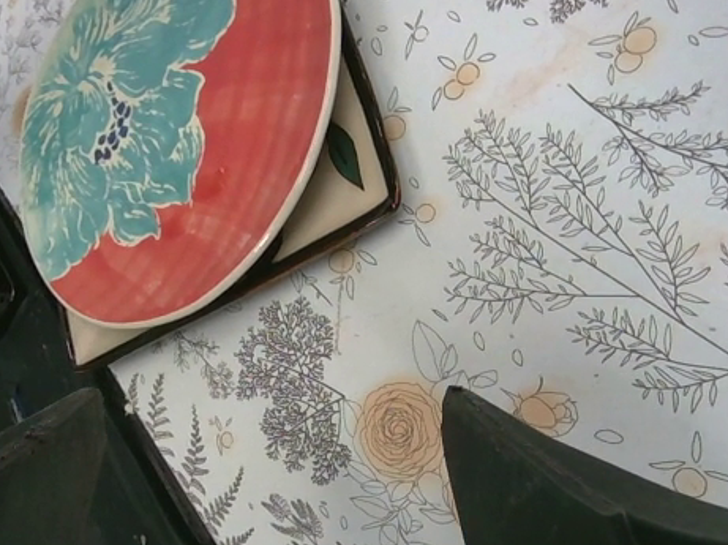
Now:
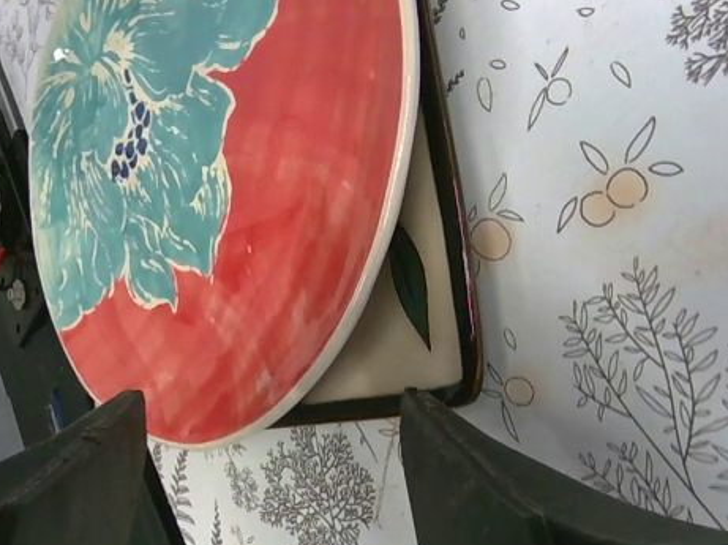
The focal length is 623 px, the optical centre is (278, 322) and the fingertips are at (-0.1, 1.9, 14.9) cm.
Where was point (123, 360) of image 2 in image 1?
[113, 286]
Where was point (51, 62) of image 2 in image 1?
[43, 84]
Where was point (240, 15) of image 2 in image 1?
[206, 24]
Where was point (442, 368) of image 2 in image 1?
[374, 193]
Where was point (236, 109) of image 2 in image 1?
[205, 83]
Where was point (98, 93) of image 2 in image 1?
[83, 104]
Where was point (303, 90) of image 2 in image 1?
[258, 55]
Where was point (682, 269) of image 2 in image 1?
[506, 106]
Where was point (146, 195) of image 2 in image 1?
[128, 164]
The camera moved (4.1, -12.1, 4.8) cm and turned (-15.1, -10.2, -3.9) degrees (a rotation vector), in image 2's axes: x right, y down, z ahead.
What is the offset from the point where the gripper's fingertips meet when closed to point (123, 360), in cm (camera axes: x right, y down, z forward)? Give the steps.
Same point in image 1: (113, 286)
Lens distortion: small
With the camera's turn undone = (113, 286) rotated by (15.1, 10.2, 3.9) degrees = (231, 110)
Shift in y = 110 - 360 = -250 px
Pixels from centre = 110 - 322 = -212 px
Depth = (focal length * move down - pixels from centre * move ahead) / shift = (623 * (-12.1) - (-212) * 4.8) / (-250) = (-7538.3 - (-1017.6)) / (-250) = -6520.7 / (-250) = 26.1 cm
Right of the camera = (x - centre x) * depth / focal length = (123 - 278) * 26.1 / 623 = -6.5 cm
Down from the camera = (y - centre y) * depth / focal length = (360 - 322) * 26.1 / 623 = 1.6 cm
Offset = (right, down, depth) - fingertips = (-6.5, 1.6, 26.1) - (-0.1, 1.9, 14.9) = (-6.4, -0.3, 11.2) cm
Between the fingers? no
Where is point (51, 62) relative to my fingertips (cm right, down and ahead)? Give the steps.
Same point in image 1: (43, 84)
Lens distortion: small
With the camera's turn undone = (43, 84) rotated by (15.1, 10.2, 3.9) degrees = (162, -126)
Shift in y = -126 - 62 = -188 px
Pixels from centre = -126 - 322 = -448 px
Depth = (focal length * move down - pixels from centre * move ahead) / shift = (623 * (-12.1) - (-448) * 4.8) / (-188) = (-7538.3 - (-2150.4)) / (-188) = -5387.9 / (-188) = 28.7 cm
Right of the camera ≈ -10.6 cm
Down from the camera ≈ -12.1 cm
Offset = (right, down, depth) - fingertips = (-10.6, -12.1, 28.7) - (-0.1, 1.9, 14.9) = (-10.5, -14.0, 13.8) cm
Between the fingers? no
